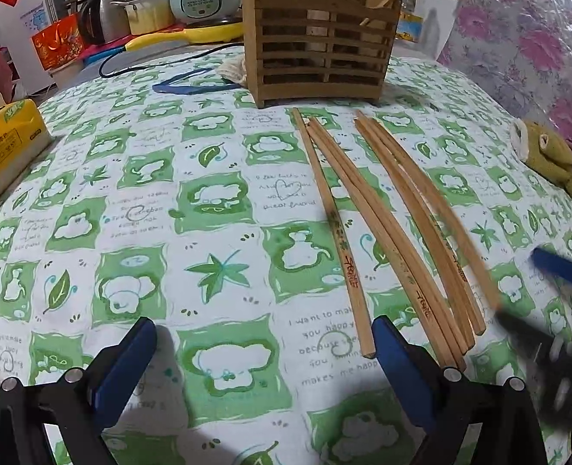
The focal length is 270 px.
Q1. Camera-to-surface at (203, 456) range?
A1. 7.3 cm

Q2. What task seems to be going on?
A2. The gripper seems to be picking up wooden sticks, perhaps to put them in the slatted holder.

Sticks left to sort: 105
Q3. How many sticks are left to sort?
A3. There are 105 sticks left to sort.

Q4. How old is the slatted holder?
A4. Can't tell from the photo.

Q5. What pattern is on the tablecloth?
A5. It has green patches with white shapes and green leaves on a white background.

